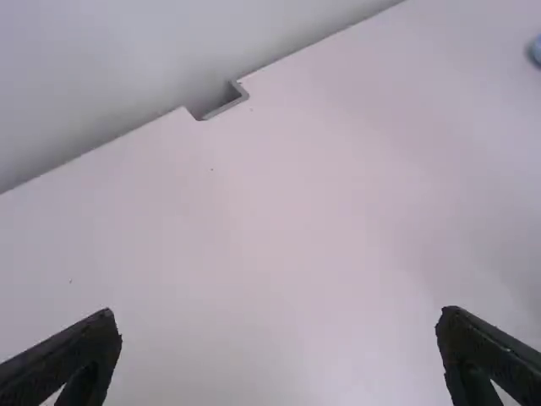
Is the spot at (172,358) less than 100 mm from the camera?
no
Give me the depth of the spot at (175,74).
Close to 342 mm.
Which object has the greater depth, the spot at (31,381) or the spot at (193,96)?
The spot at (193,96), it's more distant.
From this vantage point, how far off is the spot at (51,164)?
About 323 mm from the camera.
Is the distance from the camera to the spot at (160,115) smaller than the distance from the camera to the spot at (90,356)?
no
